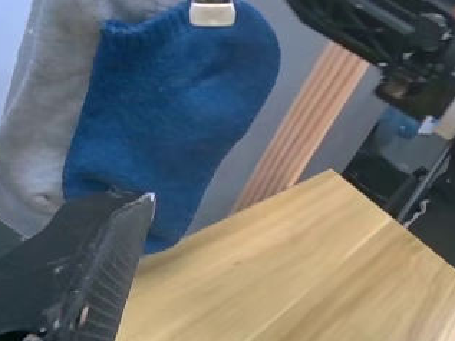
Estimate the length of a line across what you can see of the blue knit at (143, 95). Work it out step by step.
Actual size ≈ 7.9 cm
Opposite edges: (93, 64), (231, 148)
Size in the image = √((231 - 93)² + (148 - 64)²) = 162 px
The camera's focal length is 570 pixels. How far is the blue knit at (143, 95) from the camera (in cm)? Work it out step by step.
Depth = focal length × actual size / size in the image = 570 × 7.9 / 162 = 27.8 cm
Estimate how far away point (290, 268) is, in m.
0.488
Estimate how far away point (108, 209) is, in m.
0.080
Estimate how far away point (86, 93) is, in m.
0.278
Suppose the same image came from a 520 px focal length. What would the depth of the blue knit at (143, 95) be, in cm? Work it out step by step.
Depth = focal length × actual size / size in the image = 520 × 7.9 / 162 = 25.4 cm
